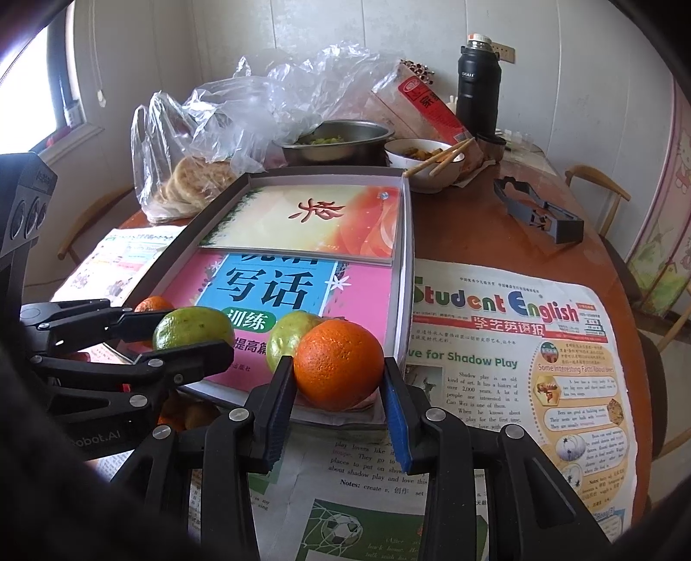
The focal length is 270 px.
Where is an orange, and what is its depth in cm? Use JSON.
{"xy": [339, 359], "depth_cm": 10.1}
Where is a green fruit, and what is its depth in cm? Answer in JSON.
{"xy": [195, 324], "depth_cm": 13.2}
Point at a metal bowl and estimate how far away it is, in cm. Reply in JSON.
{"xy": [351, 150], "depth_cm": 31.8}
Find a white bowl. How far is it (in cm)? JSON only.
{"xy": [421, 182], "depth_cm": 30.0}
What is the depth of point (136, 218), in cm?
40.1
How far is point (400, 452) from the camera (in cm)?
7.0
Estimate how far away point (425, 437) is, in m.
0.070
